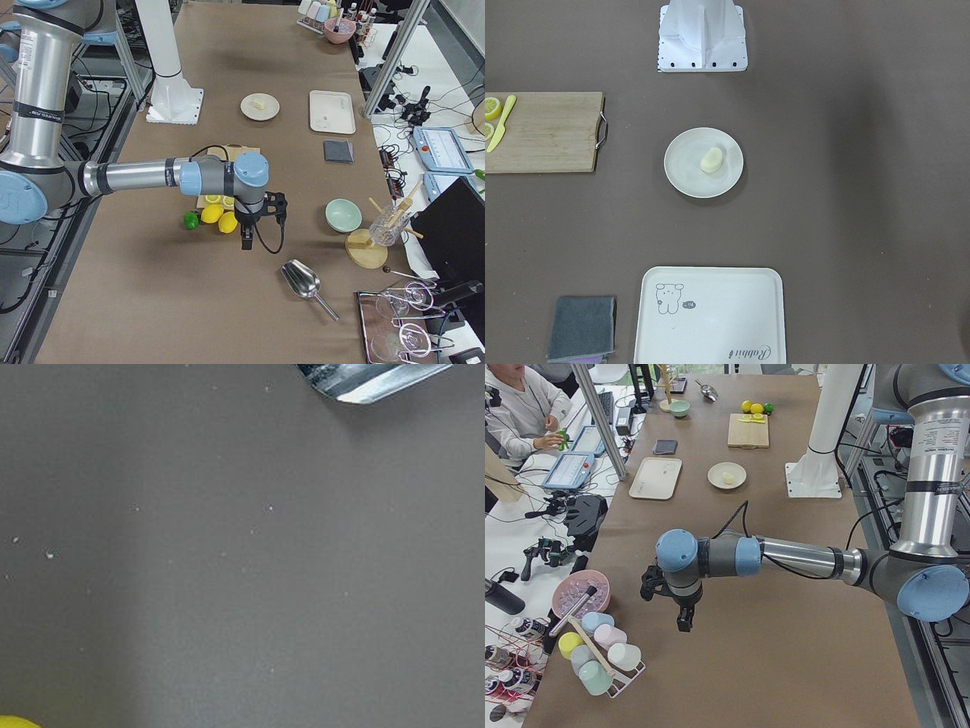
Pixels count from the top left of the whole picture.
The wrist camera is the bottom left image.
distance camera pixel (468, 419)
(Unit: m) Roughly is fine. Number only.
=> 0.34
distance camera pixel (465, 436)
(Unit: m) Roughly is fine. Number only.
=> 0.34
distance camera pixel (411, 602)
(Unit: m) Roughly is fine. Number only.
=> 0.35
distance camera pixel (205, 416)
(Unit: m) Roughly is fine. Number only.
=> 0.34
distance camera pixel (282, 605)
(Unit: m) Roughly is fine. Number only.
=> 0.35
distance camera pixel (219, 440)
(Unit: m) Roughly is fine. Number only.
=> 0.34
